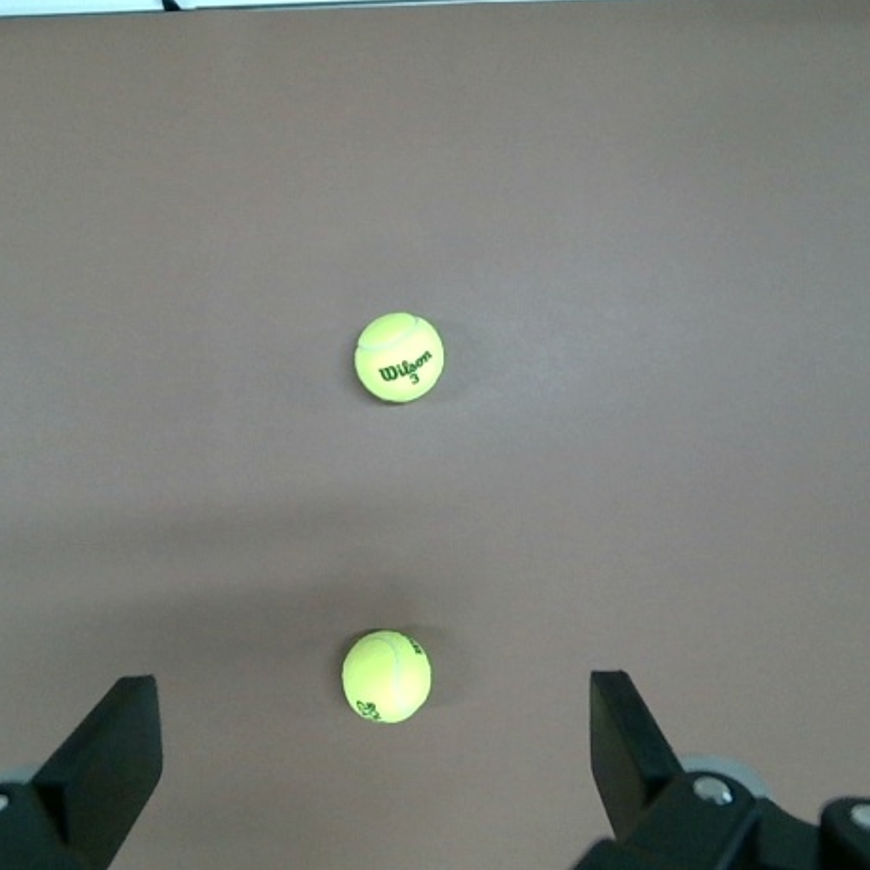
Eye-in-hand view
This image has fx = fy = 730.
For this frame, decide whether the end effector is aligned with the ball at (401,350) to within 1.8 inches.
nope
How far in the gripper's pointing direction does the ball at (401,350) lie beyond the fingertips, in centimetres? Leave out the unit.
38.0
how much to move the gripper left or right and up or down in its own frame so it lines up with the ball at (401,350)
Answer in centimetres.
left by 0.2; up by 6.7
